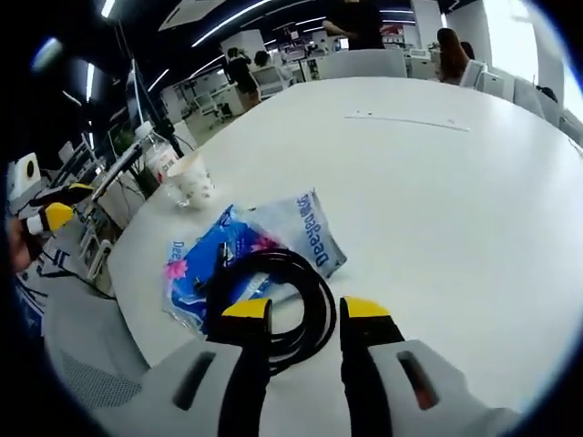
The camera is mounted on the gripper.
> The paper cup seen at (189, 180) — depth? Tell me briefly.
About 9.8 in.
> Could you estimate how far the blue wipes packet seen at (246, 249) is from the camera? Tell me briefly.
It's about 7.1 in away.
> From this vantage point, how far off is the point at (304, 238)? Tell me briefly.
Roughly 7.2 in.
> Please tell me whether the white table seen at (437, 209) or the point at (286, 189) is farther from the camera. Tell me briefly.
The point at (286, 189) sits farther back.
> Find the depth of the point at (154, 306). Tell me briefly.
7.2 in, roughly.
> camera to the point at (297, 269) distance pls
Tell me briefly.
It's roughly 6.2 in from the lens.
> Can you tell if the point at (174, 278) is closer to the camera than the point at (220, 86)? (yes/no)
yes
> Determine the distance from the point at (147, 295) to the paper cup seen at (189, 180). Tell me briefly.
About 7.5 in, straight-line.
